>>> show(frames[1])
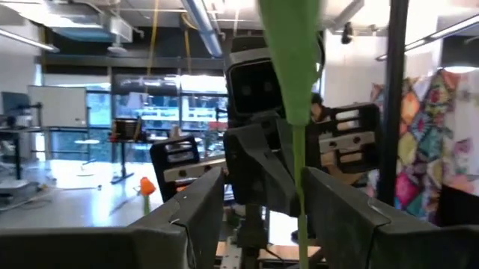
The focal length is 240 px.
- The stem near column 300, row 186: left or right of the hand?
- right
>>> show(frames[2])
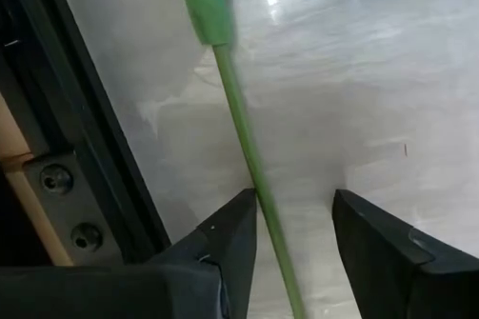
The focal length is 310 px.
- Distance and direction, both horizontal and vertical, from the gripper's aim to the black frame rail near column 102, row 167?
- 5.8 centimeters left, then 2.0 centimeters up
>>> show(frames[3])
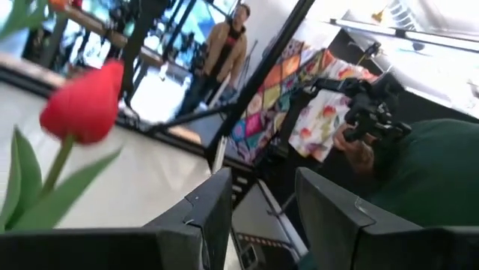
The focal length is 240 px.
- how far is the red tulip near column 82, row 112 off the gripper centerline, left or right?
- 8.4 centimeters left
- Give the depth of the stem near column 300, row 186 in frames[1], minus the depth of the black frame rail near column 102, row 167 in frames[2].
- 2.7 centimeters
